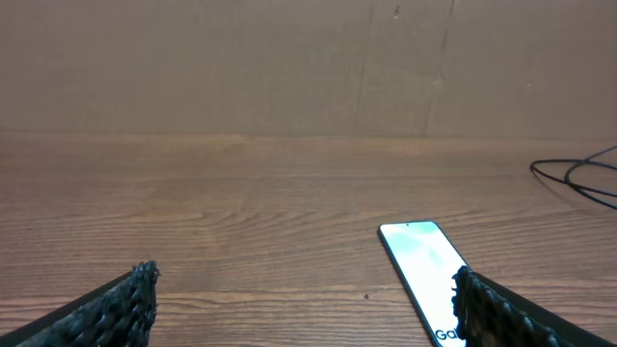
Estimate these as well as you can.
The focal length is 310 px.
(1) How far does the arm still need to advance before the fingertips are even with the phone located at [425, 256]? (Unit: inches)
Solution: 7.5 in
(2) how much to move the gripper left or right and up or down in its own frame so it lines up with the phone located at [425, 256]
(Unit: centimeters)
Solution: right: 12.5 cm, down: 15.4 cm
